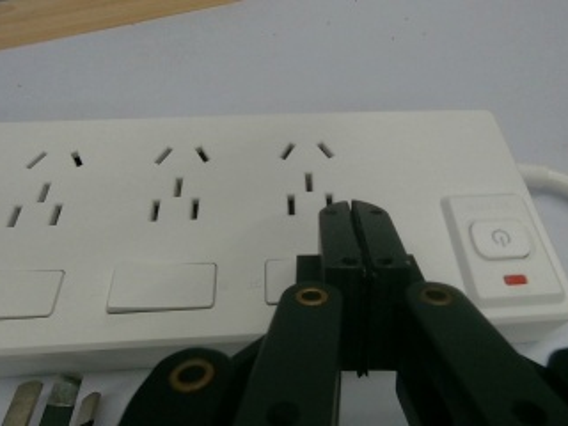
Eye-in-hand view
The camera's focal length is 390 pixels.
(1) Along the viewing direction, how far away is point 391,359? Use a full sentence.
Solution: From where the picture was taken, point 391,359 is about 79 millimeters away.
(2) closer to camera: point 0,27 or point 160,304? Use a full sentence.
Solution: Point 0,27 and point 160,304 differ in depth, and the closer of them is point 160,304.
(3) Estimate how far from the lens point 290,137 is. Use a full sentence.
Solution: The distance from the camera to point 290,137 comes out to 143 millimeters.
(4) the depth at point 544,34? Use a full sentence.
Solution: The camera sees point 544,34 at a depth of 216 millimeters.
